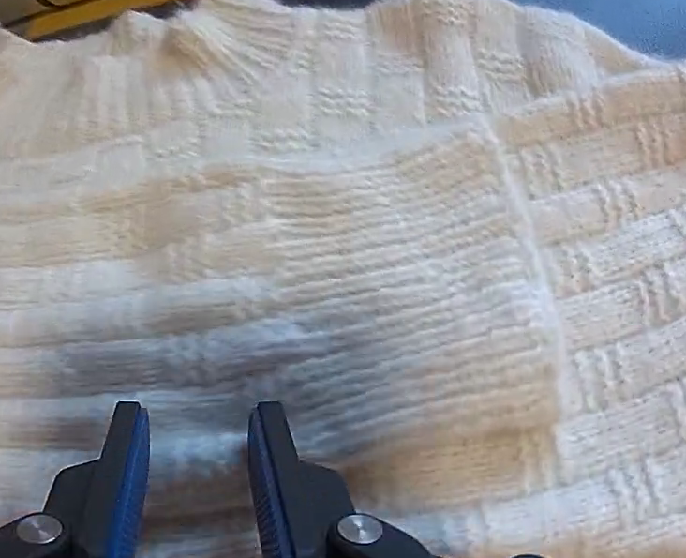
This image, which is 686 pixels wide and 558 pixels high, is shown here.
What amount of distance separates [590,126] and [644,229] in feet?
0.117

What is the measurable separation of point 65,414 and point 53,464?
0.045 feet

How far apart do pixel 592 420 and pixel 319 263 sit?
3.14 inches

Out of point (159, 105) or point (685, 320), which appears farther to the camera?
point (159, 105)

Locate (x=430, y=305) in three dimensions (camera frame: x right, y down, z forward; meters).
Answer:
(0.021, 0.006, 0.140)

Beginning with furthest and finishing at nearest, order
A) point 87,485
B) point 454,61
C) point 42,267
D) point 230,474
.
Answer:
1. point 454,61
2. point 42,267
3. point 230,474
4. point 87,485

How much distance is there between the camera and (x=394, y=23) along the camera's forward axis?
0.207m

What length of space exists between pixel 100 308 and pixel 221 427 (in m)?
0.050

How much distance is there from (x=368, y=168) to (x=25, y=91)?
6.64 inches

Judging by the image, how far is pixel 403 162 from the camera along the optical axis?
0.524 feet

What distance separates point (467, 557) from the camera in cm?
11.7

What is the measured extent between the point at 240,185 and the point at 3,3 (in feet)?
2.198

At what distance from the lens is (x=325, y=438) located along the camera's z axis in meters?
0.127

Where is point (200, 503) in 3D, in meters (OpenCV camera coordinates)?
(-0.031, 0.052, 0.124)

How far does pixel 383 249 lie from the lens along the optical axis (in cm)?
14.7

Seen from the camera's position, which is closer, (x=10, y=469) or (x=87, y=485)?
(x=87, y=485)

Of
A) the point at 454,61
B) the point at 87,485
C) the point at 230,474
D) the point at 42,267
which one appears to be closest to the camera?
the point at 87,485

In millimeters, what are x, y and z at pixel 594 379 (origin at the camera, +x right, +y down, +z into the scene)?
(64, 24, 132)

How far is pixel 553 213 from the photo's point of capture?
152mm

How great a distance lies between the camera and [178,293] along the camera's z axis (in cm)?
14.7

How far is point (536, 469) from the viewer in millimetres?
123

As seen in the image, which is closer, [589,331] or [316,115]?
[589,331]

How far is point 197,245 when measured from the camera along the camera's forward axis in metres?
0.152
